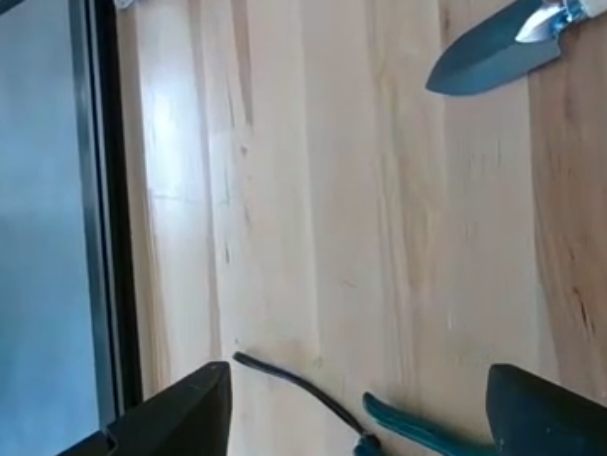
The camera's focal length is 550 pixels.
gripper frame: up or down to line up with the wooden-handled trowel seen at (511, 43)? It's up in the gripper's frame.
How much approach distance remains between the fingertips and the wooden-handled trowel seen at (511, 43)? It's 20.2 cm.
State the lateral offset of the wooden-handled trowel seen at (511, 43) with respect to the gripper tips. 9.1 cm to the right, approximately.
